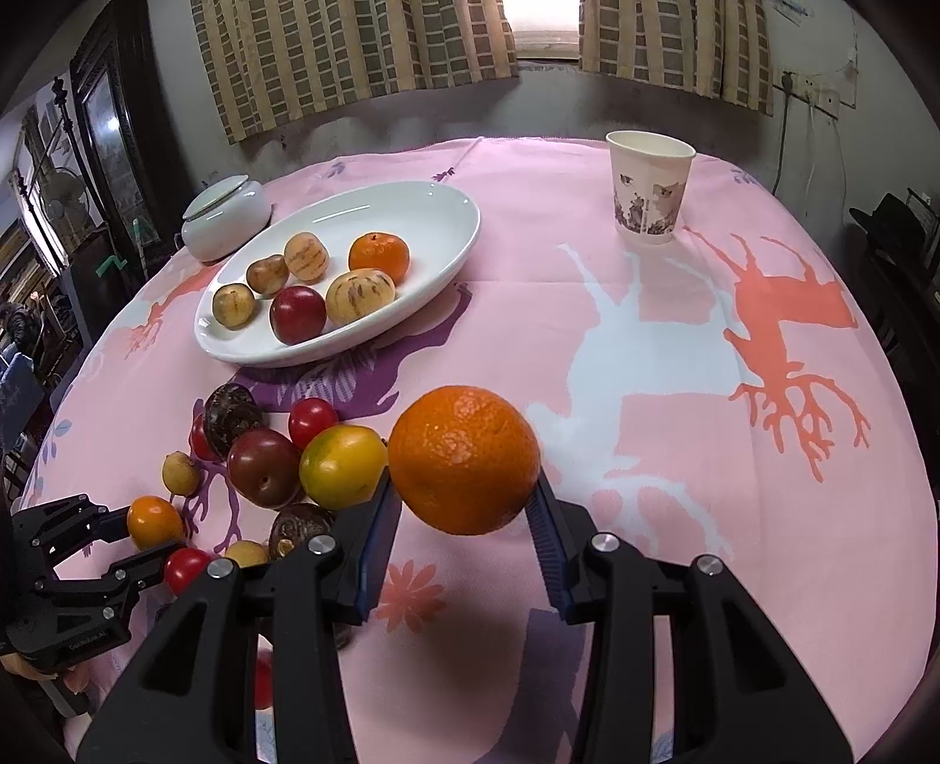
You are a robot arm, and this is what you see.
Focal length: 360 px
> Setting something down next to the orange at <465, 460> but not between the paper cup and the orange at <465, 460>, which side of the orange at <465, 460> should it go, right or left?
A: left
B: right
A
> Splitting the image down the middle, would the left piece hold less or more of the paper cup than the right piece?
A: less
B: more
A
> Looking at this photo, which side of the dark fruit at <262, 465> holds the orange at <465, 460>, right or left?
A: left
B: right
B
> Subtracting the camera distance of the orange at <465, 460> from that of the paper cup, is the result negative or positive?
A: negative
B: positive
B
